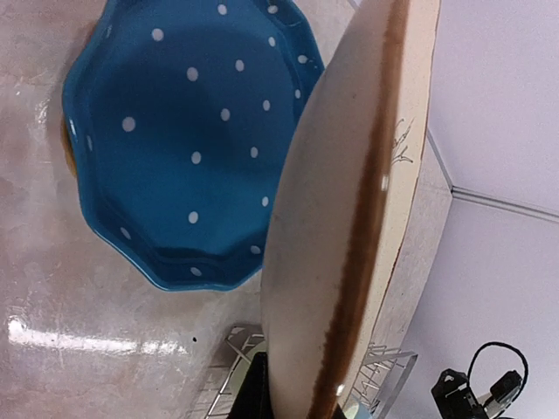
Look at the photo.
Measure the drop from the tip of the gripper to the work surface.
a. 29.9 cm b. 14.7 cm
b. 14.7 cm
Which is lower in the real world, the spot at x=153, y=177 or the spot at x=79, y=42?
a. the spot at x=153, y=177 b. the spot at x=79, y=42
b. the spot at x=79, y=42
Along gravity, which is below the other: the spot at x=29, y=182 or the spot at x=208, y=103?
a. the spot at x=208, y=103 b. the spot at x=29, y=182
b. the spot at x=29, y=182
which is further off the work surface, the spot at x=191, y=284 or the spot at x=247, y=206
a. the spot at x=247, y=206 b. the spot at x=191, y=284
b. the spot at x=191, y=284
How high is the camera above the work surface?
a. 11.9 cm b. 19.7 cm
b. 19.7 cm
